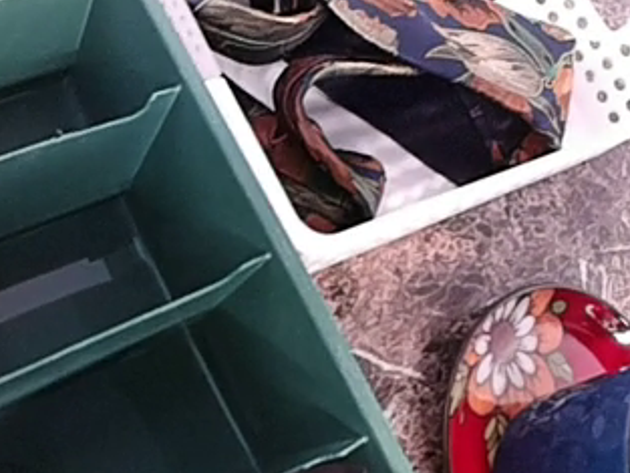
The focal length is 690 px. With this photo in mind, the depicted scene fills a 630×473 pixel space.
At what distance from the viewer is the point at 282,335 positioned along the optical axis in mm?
207

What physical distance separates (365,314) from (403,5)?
14.0cm

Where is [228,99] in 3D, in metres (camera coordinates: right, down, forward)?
(-0.026, -0.042, 0.208)

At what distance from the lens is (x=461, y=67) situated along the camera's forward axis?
301 mm

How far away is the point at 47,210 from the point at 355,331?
0.137 meters

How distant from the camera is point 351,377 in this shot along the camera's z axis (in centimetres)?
18.9

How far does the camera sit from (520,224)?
0.359m

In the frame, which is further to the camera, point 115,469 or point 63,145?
point 115,469

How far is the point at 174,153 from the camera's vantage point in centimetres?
22.4

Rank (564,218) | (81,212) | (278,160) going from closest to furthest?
(81,212), (278,160), (564,218)

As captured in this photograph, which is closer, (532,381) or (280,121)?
(280,121)

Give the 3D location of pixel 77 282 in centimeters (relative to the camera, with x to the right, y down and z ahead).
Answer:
(-8.8, 1.7, 24.7)

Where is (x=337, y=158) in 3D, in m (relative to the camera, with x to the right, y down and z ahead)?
(0.009, -0.031, 0.272)

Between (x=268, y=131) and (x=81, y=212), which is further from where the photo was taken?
(x=268, y=131)

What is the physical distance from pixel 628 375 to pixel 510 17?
7.50 inches

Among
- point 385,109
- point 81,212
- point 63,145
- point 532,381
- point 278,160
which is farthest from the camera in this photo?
point 385,109

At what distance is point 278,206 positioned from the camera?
0.201 meters

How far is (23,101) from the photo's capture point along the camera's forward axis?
26.2 centimetres

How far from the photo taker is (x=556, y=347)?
0.328m

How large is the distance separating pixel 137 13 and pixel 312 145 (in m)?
0.088

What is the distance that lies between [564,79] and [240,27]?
6.76 inches

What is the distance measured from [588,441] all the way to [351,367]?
0.108m

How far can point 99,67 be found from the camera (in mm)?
248
